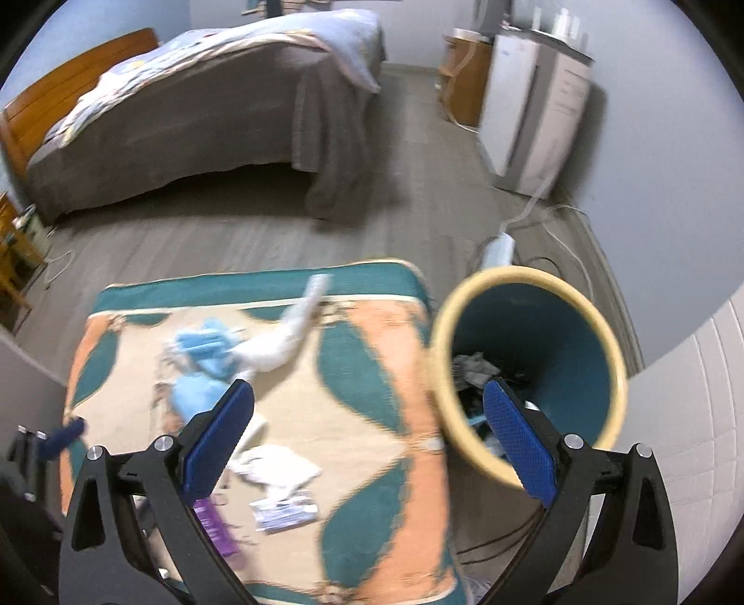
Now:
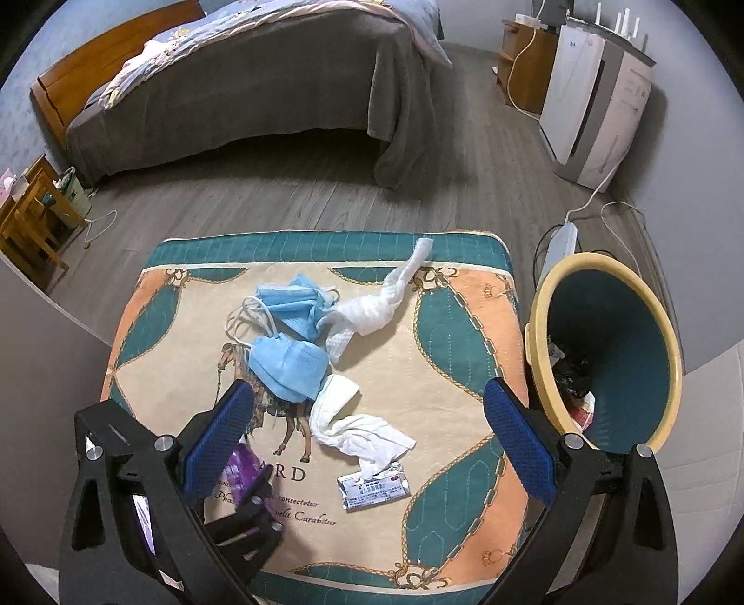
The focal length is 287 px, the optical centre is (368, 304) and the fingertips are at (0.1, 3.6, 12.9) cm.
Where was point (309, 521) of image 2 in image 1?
[234, 542]
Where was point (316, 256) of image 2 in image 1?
[229, 298]
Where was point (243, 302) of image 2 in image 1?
[168, 345]
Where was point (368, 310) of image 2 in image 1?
[267, 349]
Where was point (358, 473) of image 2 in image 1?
[267, 499]
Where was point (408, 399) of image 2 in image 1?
[311, 429]
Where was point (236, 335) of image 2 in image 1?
[166, 374]
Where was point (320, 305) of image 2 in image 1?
[225, 346]
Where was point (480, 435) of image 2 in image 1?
[381, 462]
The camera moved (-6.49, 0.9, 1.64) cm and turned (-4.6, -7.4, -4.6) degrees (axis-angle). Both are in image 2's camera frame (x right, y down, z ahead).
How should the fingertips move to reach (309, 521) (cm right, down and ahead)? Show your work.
Match in image 1: (234, 542)
Lens distortion: too large to triangulate
Depth by eye ~ 19.2 cm
Right of the camera ~ -5.1 cm
Down from the camera ~ 18.8 cm
Offset = (right, down, depth) - fingertips = (-5.1, 18.8, 19.2) - (0.1, 3.6, 12.9) = (-5.2, 15.2, 6.3) cm
Between the fingers? no
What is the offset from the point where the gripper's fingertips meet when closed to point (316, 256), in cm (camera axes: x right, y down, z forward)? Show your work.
Match in image 1: (229, 298)
Lens distortion: too large to triangulate
Depth by eye ~ 31.6 cm
Right of the camera = (x - centre x) * depth / focal length = (316 - 368) * 31.6 / 287 = -5.7 cm
Down from the camera = (y - centre y) * depth / focal length = (256 - 304) * 31.6 / 287 = -5.3 cm
Offset = (right, down, depth) - fingertips = (-5.7, -5.3, 31.6) - (0.1, 3.6, 12.9) = (-5.8, -8.9, 18.7) cm
Between the fingers? no
